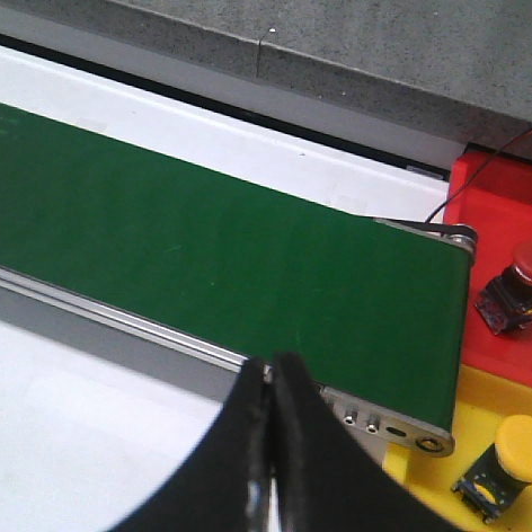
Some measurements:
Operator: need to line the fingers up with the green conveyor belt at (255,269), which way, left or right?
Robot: left
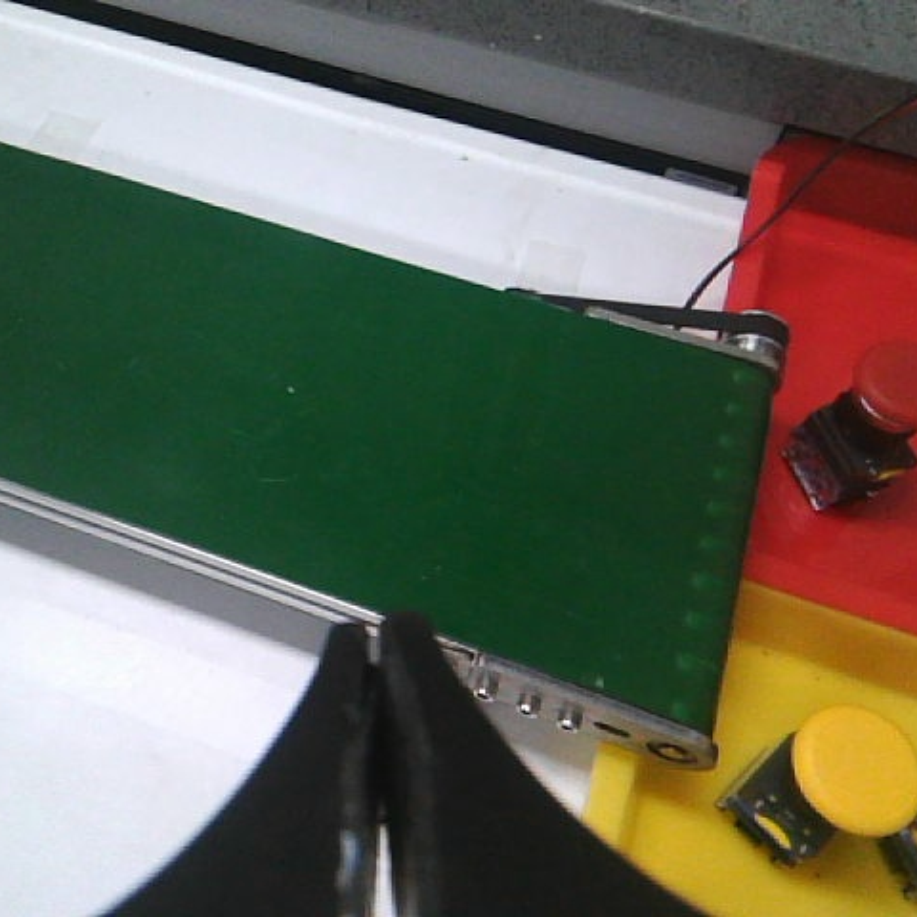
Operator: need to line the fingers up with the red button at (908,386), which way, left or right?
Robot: right
